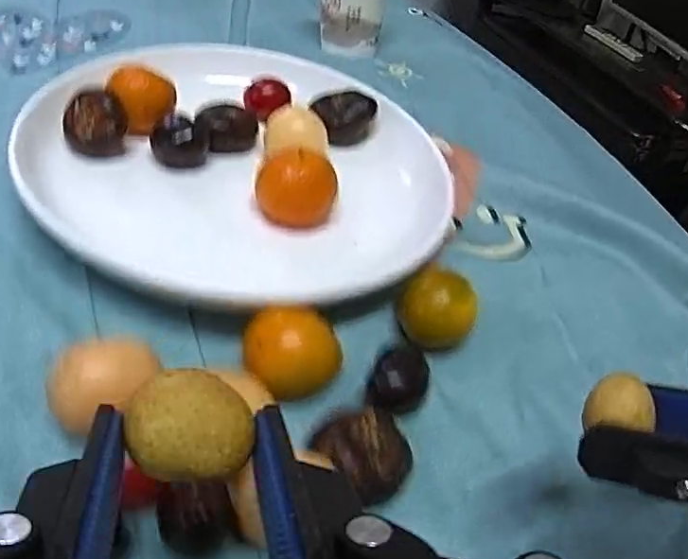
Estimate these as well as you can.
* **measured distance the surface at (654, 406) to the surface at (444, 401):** 110 millimeters.
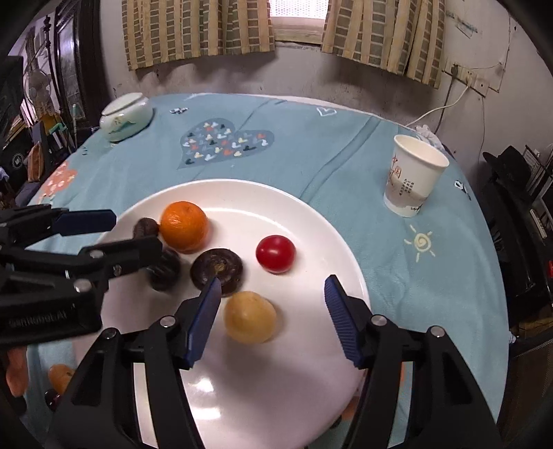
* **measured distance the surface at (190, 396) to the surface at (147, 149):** 378 millimeters.
